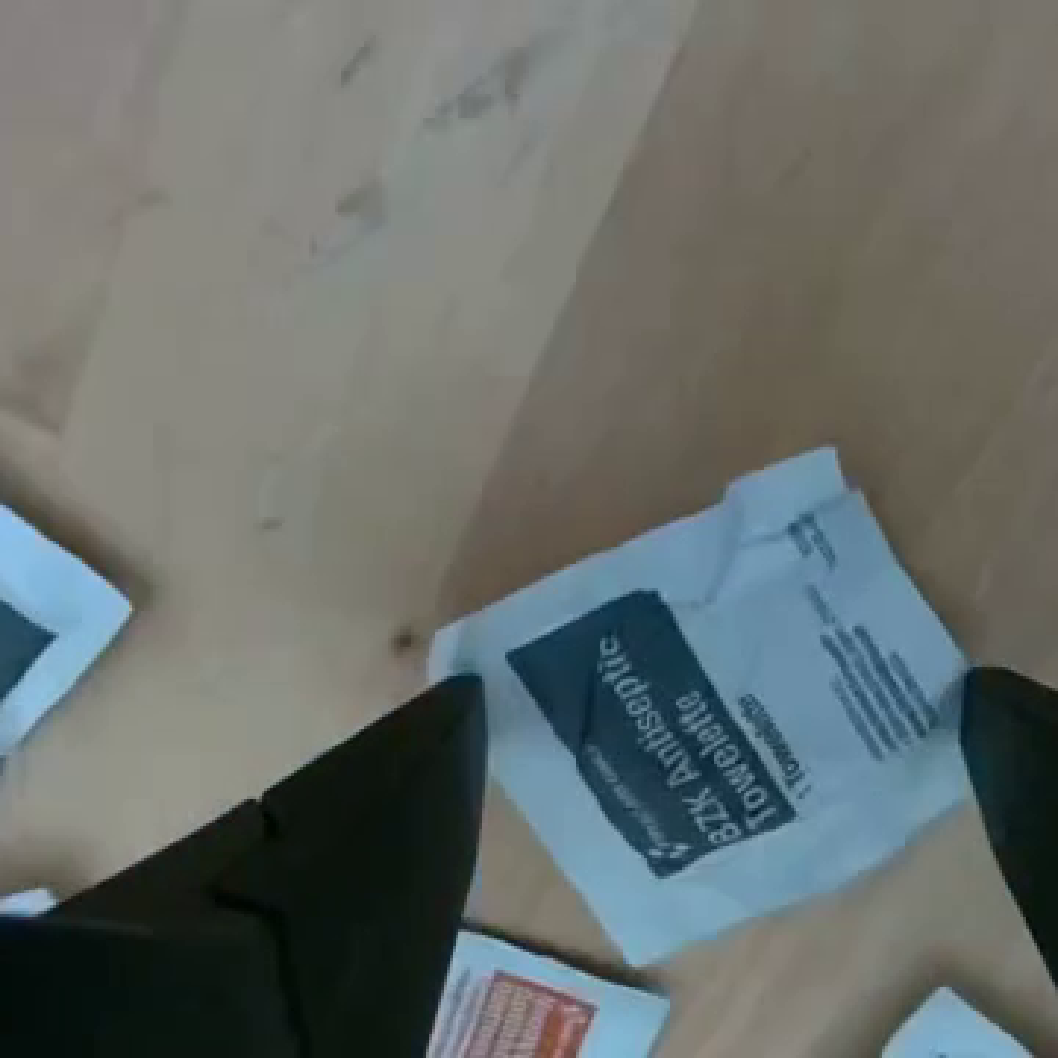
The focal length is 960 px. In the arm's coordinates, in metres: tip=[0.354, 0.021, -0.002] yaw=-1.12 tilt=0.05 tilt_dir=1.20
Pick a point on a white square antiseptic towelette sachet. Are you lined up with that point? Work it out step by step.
White square antiseptic towelette sachet: at (706, 692)
Where the gripper would land: (717, 691)
Error right in the image ≈ -0.001 m
Error up in the image ≈ 0.000 m
Image right, in the arm's axes = (cos(yaw), sin(yaw)) = (cos(-1.12), sin(-1.12)) = (0.436, -0.900)
Image up, in the arm's axes = (-sin(yaw), cos(yaw)) = (0.900, 0.436)
Move = error right · image right + error up · image up = -0.001 · (0.436, -0.900) + 0.000 · (0.900, 0.436) = (0.000, 0.001) m
Target = tip + move = (0.354, 0.021) + (0.000, 0.001) = (0.354, 0.022) m
Distance to move = √(0.000² + 0.001²) = 0.001 m
Lined up (within 0.02 m)? 0.001 < 0.02, so yes
